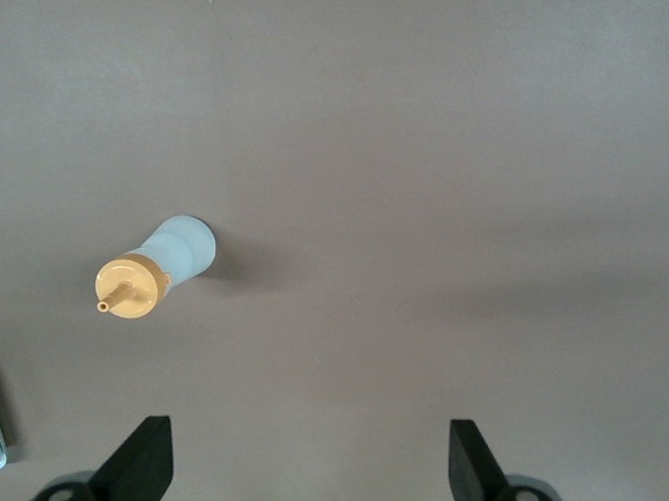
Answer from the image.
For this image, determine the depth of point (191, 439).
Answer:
61.2 cm
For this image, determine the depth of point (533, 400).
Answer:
58.3 cm
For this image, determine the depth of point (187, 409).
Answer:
60.2 cm
